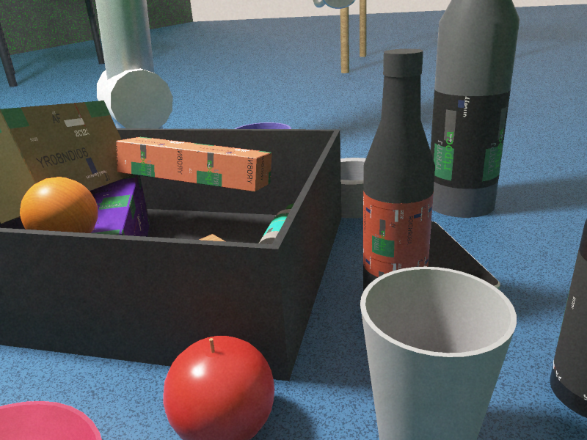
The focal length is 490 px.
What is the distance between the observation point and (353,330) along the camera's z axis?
438mm

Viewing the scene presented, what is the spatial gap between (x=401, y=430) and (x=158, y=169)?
0.399m

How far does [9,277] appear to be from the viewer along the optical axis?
16.01 inches

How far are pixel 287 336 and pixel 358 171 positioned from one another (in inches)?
15.11

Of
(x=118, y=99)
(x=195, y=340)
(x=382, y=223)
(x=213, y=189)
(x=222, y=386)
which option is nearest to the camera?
(x=222, y=386)

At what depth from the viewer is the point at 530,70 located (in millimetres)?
1508

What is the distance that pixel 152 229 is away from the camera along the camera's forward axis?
644mm

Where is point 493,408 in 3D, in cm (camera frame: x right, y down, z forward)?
(14.4, 13.6, 35.1)

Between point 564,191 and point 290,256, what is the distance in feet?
1.624

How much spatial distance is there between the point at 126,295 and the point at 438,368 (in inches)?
9.73

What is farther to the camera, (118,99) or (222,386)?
(118,99)

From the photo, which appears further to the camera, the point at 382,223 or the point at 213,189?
the point at 213,189

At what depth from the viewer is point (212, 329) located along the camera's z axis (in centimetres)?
38.1

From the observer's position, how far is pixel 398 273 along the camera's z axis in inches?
12.48

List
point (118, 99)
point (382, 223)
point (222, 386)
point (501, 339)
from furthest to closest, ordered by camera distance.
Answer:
point (118, 99) > point (382, 223) > point (222, 386) > point (501, 339)

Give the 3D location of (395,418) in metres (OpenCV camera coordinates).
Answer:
(0.060, 0.117, 0.288)

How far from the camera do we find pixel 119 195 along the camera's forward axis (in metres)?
0.557

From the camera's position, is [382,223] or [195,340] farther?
[382,223]

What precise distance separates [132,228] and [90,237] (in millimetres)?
159

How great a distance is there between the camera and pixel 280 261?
0.343 m

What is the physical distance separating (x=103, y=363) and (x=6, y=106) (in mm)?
1354

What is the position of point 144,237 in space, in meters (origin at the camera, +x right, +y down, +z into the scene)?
(-0.111, 0.013, 0.362)

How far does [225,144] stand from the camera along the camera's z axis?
633 mm
